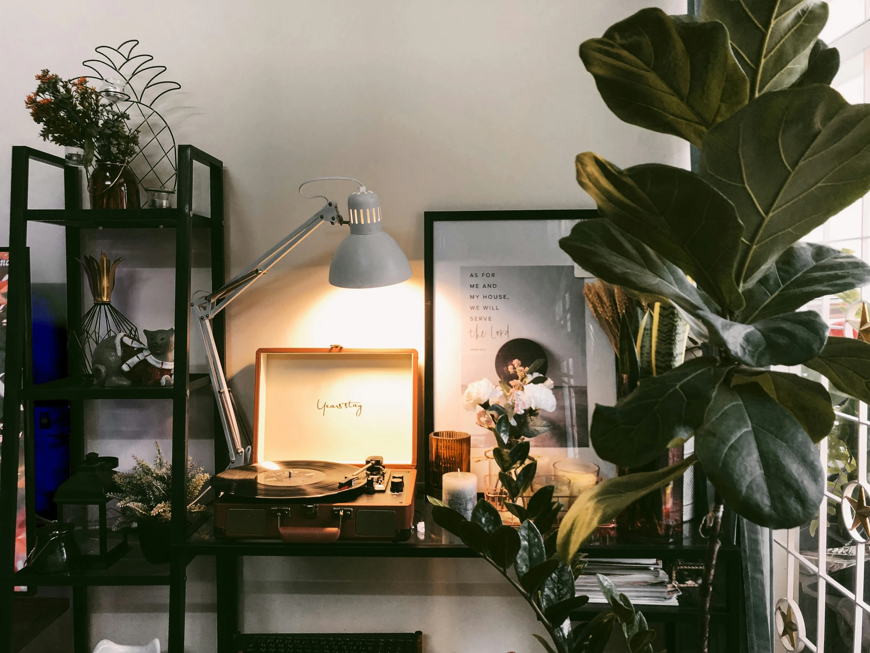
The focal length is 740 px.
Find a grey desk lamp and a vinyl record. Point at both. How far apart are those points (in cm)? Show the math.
Grey desk lamp: at (345, 271), depth ≈ 135.9 cm
Vinyl record: at (288, 480), depth ≈ 139.2 cm
Difference in the image plane ≈ 40.8 cm
Depth difference = 139.2 - 135.9 = 3.3 cm
Straight-line distance = √(difference in the image plane² + depth difference²) = √(40.8² + 3.3²) = 40.9 cm
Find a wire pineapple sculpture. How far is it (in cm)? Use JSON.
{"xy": [139, 105], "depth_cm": 160.7}
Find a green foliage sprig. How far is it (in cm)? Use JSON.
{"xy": [81, 119], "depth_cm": 142.9}
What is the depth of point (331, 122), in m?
1.585
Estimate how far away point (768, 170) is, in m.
0.700
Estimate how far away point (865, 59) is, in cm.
120.9
